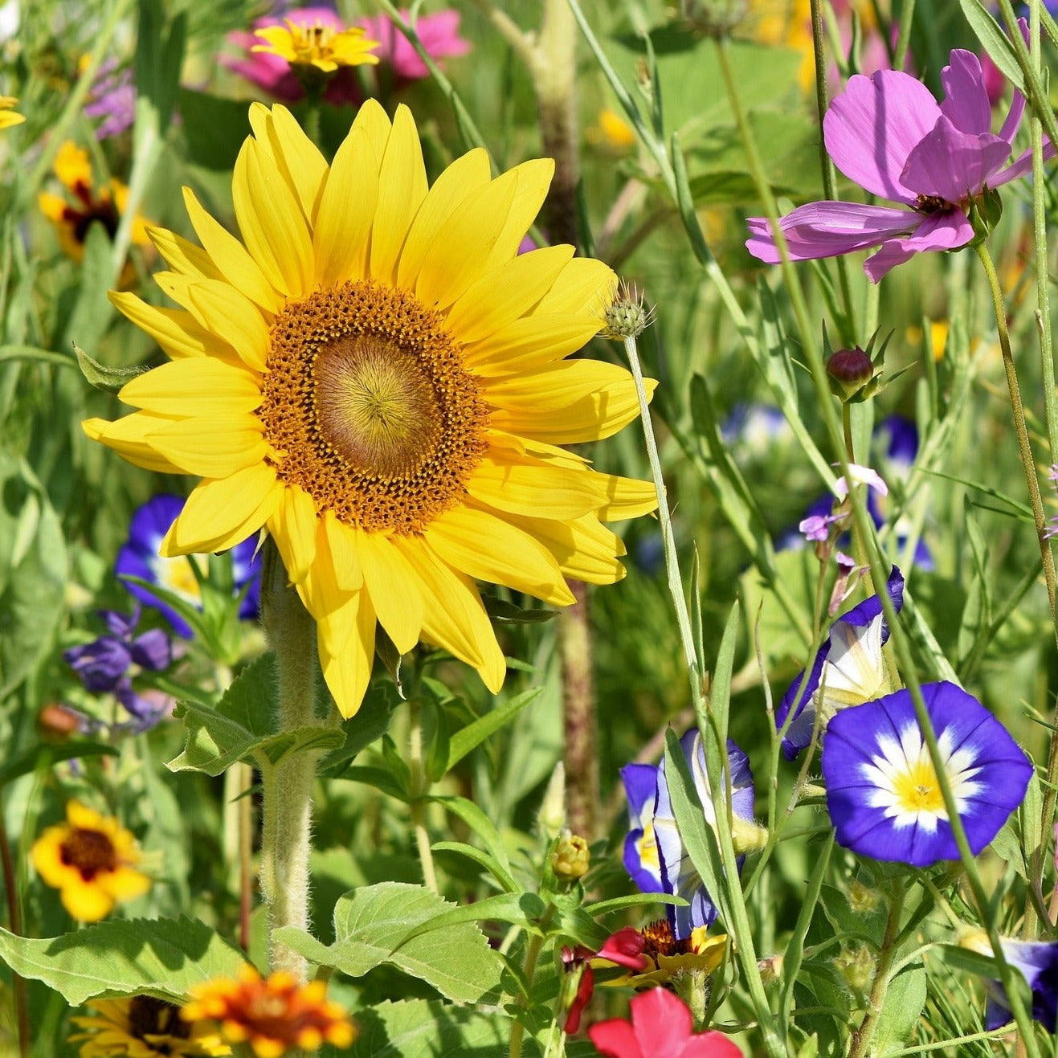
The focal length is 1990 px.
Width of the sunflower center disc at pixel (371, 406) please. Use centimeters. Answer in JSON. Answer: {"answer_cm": 6.1}
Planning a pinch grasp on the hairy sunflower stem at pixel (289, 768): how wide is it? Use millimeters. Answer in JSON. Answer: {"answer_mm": 12}
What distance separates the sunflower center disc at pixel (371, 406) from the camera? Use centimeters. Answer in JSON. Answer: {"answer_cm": 47.9}
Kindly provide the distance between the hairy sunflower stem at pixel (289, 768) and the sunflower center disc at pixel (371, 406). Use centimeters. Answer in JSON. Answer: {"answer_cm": 8.9}
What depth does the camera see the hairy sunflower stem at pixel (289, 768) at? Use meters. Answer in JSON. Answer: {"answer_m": 0.455}
